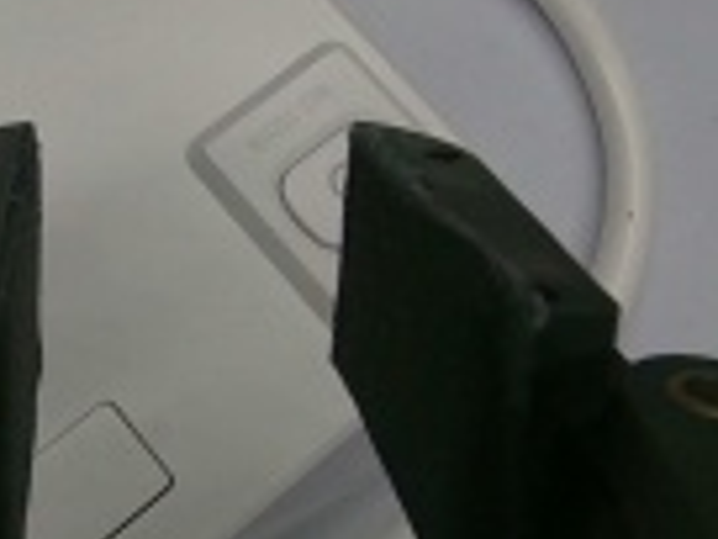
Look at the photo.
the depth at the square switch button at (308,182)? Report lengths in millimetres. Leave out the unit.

156

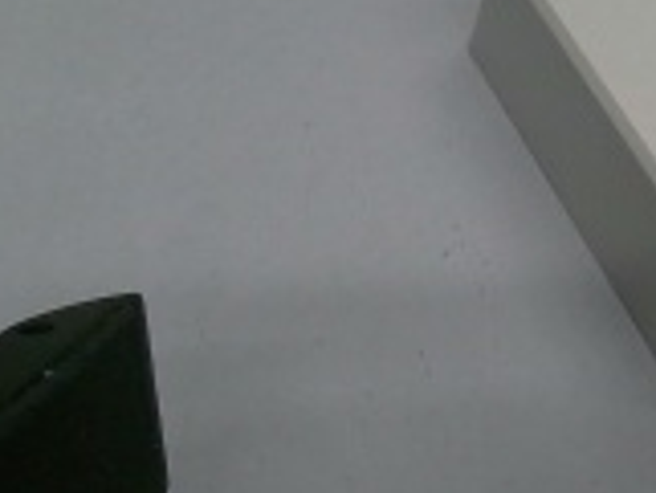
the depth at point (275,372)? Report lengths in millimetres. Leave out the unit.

130

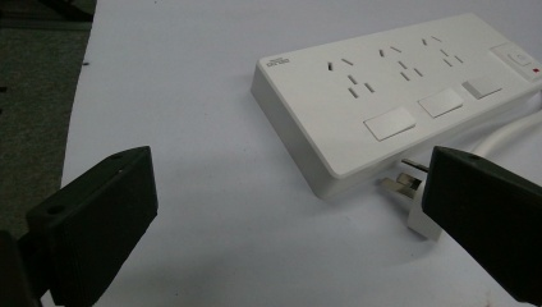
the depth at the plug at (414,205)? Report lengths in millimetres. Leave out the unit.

124

